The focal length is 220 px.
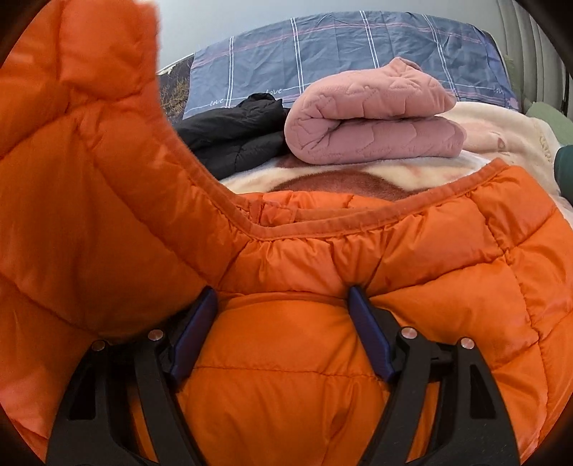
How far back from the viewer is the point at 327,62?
27.03 inches

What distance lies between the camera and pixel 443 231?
83 mm

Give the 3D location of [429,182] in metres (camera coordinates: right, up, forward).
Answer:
(0.138, 0.046, 0.171)

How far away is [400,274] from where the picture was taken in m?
0.093

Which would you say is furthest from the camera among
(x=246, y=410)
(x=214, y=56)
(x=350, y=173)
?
(x=214, y=56)

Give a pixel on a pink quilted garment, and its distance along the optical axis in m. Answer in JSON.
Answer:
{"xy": [372, 118], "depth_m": 0.214}

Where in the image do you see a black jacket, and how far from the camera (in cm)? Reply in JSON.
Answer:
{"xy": [233, 132], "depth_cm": 26.8}

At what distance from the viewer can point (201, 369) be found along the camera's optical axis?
0.067 metres

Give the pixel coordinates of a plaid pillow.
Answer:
(358, 47)

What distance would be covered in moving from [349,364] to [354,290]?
0.040 metres

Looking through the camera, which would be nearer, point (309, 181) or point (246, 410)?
point (246, 410)

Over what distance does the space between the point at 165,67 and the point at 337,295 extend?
4.960 feet

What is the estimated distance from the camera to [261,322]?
0.292 ft

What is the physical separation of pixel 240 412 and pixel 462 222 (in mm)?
120

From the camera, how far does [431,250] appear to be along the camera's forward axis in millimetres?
83

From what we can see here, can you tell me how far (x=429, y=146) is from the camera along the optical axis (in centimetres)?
19.1

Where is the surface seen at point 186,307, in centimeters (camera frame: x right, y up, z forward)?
(-4.5, -3.5, 9.0)

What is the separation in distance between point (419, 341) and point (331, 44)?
102.5 centimetres

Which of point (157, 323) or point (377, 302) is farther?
point (377, 302)

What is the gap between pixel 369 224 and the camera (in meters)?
0.101
